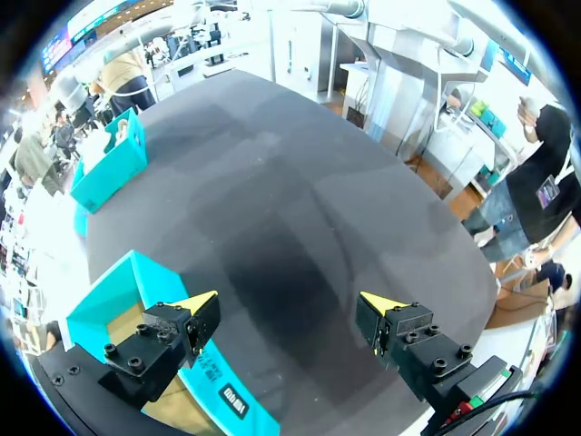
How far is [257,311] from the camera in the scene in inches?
12.21

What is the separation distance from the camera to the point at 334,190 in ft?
1.40

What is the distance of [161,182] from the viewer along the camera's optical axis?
0.46 meters

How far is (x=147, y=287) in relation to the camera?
7.95 inches

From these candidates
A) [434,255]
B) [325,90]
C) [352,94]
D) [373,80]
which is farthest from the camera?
[325,90]

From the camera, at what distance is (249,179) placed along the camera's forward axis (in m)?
0.45

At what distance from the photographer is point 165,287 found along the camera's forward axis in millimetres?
255

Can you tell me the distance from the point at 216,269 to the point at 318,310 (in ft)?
0.67

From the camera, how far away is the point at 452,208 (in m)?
0.96

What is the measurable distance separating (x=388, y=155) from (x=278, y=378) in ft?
1.99

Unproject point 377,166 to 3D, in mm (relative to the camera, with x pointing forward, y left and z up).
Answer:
(465, -239, 151)

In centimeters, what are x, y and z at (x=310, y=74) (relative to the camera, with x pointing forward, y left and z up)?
(234.4, -33.5, 232.9)

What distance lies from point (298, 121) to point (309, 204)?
0.33 meters

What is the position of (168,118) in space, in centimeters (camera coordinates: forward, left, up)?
(64.1, 53.6, 46.4)

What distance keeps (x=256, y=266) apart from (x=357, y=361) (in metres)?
0.26

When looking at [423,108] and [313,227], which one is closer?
[313,227]

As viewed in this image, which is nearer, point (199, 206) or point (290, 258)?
point (290, 258)

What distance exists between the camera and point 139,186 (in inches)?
17.97

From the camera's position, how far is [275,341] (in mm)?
284

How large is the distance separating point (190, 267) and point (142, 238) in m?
0.17

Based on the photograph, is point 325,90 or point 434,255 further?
point 325,90

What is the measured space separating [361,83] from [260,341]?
4.733ft

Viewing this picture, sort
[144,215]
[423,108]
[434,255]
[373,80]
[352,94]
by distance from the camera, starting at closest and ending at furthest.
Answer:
[434,255]
[144,215]
[423,108]
[373,80]
[352,94]
